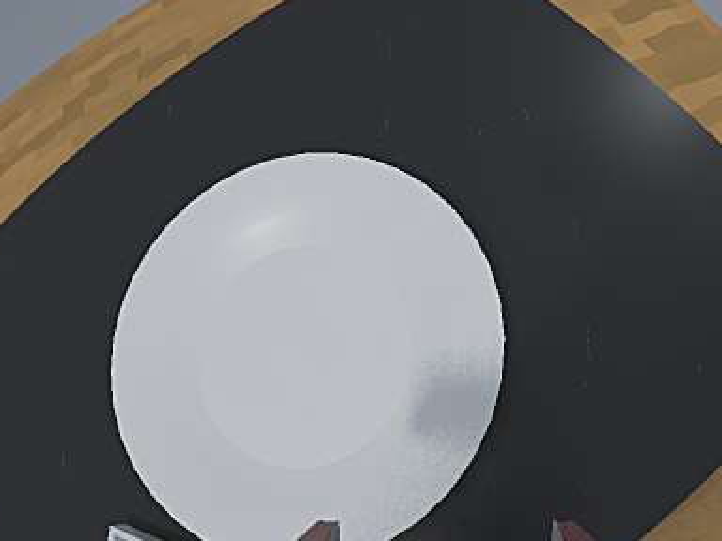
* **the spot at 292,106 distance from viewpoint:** 32.8 cm
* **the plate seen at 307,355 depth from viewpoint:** 26.1 cm
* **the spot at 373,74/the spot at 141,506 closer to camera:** The spot at 141,506
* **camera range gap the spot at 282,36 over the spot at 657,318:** 12.7 cm
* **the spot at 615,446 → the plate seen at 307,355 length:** 14.9 cm
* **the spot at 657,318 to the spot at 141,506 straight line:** 27.7 cm
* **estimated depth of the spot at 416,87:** 31.0 cm
